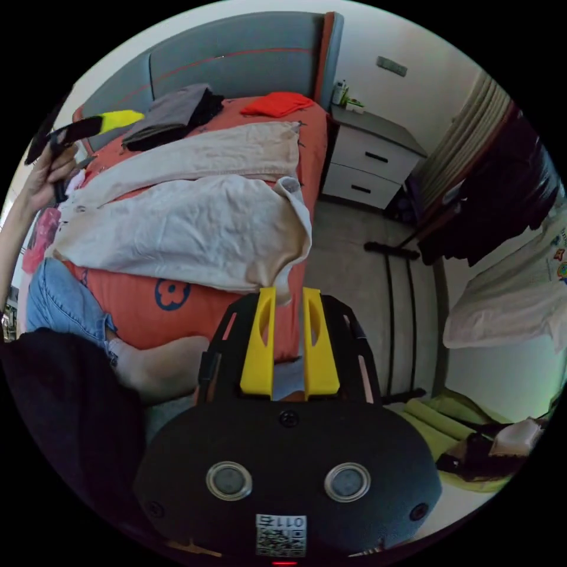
Q: Estimate how far the spot at pixel (428, 348) lies from the spot at pixel (339, 236) in the physical scene. I need it in millimetres.
A: 903 millimetres
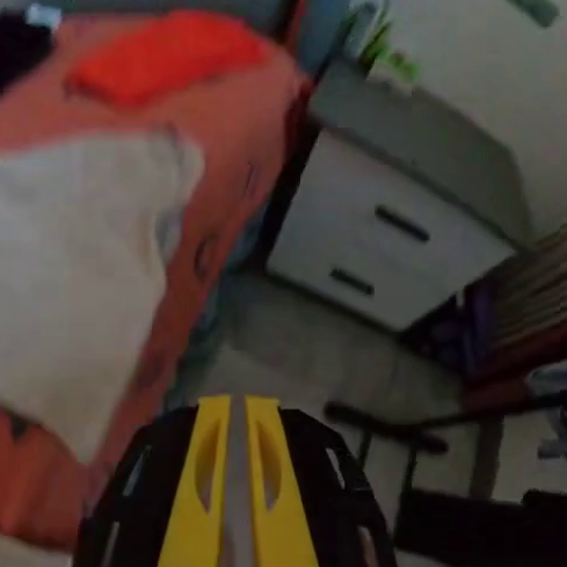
Q: Estimate how far the spot at pixel (34, 133) lies from the spot at pixel (219, 158) in the physical scene. I need it in millimetres.
A: 241 millimetres
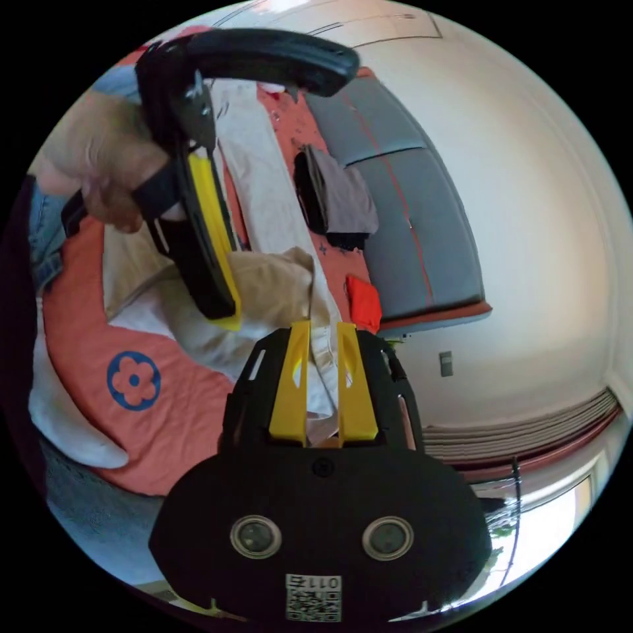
Q: Estimate how far the spot at pixel (443, 407) lies from the spot at pixel (328, 169) in the physical scene. I need it in millimetres.
A: 1527 millimetres
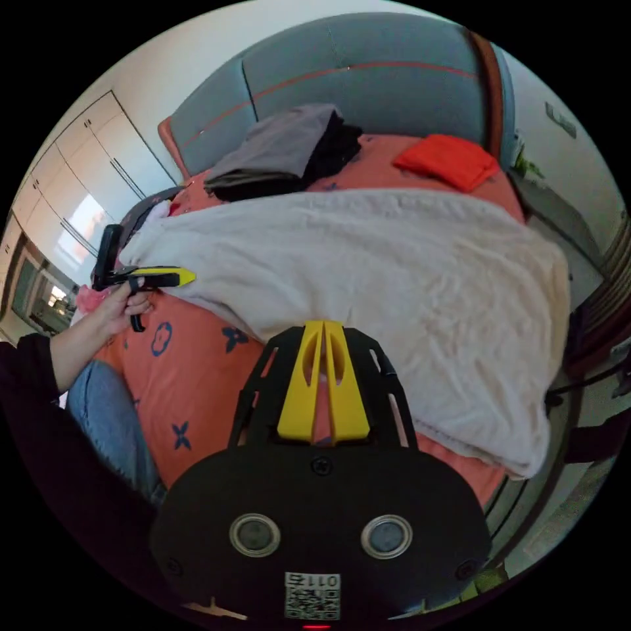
Q: Estimate how far the spot at pixel (270, 254) lies from the spot at pixel (177, 442) in the physical scene. I need it in millimetres.
A: 204 millimetres
